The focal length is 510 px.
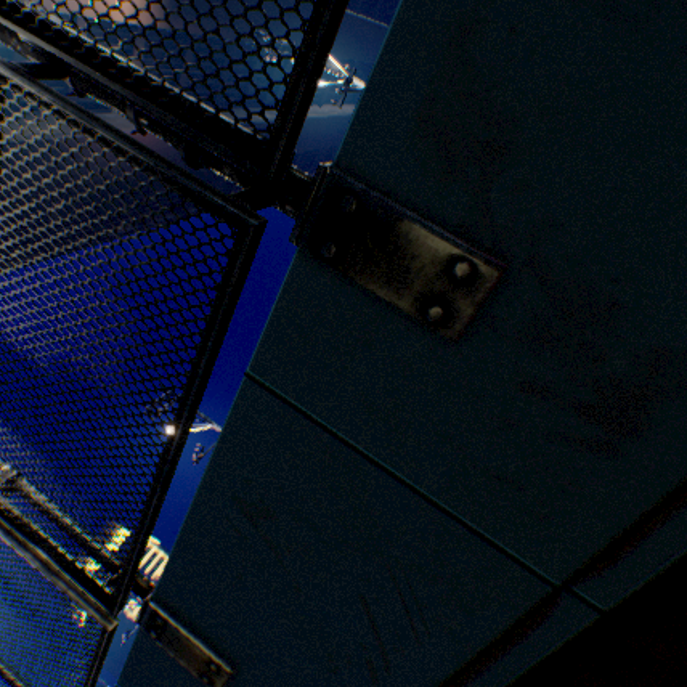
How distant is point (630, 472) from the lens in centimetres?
149

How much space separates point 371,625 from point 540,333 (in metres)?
1.45

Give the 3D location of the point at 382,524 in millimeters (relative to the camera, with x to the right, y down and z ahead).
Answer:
(138, 647, 1929)

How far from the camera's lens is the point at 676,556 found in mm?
1566

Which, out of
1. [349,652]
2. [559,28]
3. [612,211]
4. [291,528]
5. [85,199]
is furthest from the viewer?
[85,199]

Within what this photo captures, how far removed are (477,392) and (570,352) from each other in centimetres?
29

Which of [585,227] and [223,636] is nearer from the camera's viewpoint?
[585,227]

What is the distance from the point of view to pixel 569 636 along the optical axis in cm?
184

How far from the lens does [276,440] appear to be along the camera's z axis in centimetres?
197

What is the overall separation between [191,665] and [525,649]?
1833 mm

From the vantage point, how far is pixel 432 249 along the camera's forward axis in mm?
1405

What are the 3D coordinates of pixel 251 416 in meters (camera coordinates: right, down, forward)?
(-0.36, 0.27, 1.97)

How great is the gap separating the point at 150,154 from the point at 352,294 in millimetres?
754

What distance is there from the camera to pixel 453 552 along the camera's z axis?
1853 millimetres

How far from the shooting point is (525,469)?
161 centimetres

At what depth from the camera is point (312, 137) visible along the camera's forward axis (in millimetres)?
29141

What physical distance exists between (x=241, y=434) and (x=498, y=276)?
118 centimetres

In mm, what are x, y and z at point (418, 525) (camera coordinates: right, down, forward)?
(257, 629, 1866)

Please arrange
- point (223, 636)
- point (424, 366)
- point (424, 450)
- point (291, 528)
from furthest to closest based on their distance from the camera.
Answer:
point (223, 636), point (291, 528), point (424, 450), point (424, 366)

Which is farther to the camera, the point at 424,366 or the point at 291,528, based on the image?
the point at 291,528

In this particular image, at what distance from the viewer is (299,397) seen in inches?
72.5

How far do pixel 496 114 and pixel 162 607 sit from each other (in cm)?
283

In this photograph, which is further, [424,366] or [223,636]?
[223,636]
